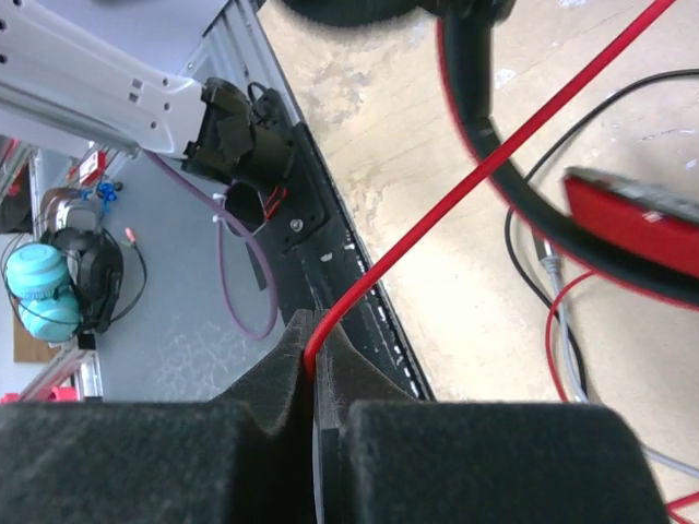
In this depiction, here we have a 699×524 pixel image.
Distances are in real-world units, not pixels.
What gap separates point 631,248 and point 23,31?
342 mm

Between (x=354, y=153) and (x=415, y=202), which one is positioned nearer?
(x=415, y=202)

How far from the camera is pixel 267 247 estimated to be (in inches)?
20.84

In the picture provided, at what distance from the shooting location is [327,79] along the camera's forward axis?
52.4cm

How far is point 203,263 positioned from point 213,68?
0.930 ft

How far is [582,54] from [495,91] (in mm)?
66

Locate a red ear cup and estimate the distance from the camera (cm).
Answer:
(655, 235), 16.0 cm

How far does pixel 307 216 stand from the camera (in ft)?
1.62

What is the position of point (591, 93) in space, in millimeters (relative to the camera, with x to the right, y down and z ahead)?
(173, -122, 352)

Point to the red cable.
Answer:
[492, 164]

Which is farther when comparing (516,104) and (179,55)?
(179,55)

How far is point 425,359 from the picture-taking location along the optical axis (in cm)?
39.9

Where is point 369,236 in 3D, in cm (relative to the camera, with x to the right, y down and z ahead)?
(1.8, -2.4, 45.3)

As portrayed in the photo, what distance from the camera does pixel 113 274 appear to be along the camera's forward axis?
2.242 feet

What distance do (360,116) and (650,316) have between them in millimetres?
310

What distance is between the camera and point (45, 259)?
2.119 feet

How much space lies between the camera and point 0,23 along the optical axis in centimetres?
26.7

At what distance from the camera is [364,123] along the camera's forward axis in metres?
0.48
